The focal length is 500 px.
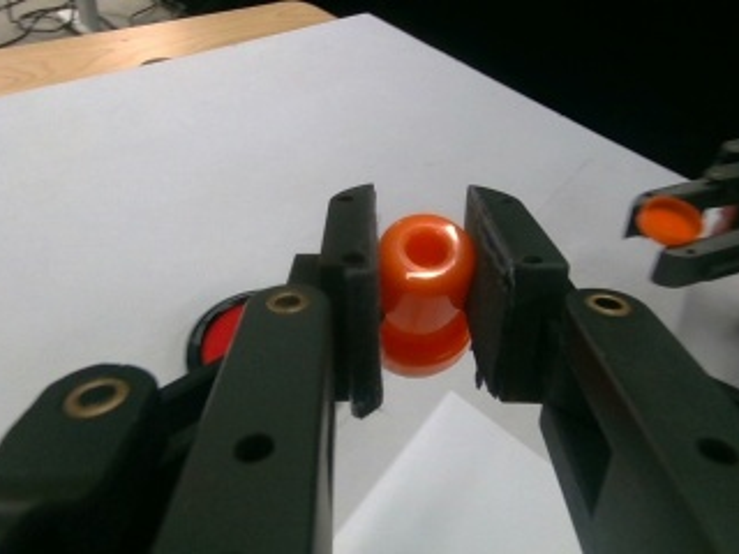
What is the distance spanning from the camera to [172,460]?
0.205ft

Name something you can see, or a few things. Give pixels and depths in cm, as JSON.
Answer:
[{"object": "small orange bottle", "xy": [423, 294], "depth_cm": 9.4}]

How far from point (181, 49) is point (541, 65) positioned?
0.387m

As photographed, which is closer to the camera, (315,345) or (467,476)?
(315,345)

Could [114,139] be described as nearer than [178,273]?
No

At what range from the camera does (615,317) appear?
0.226 feet

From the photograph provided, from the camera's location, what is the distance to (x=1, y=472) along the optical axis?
4.8cm

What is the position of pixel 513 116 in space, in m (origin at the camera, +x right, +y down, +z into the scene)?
(0.134, -0.149, 0.460)

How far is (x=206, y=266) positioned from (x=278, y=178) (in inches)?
3.49

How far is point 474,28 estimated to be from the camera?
58.5 centimetres

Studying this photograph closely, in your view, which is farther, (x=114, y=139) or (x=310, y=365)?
(x=114, y=139)

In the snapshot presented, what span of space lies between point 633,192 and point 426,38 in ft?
1.121

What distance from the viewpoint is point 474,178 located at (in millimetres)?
372

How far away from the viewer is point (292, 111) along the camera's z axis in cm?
38.1

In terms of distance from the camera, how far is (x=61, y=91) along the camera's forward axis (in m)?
0.333

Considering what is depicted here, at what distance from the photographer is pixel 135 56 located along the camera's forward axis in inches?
16.57

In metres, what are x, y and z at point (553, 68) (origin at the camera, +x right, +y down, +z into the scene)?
(0.210, -0.239, 0.564)

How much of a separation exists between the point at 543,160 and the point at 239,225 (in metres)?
0.265
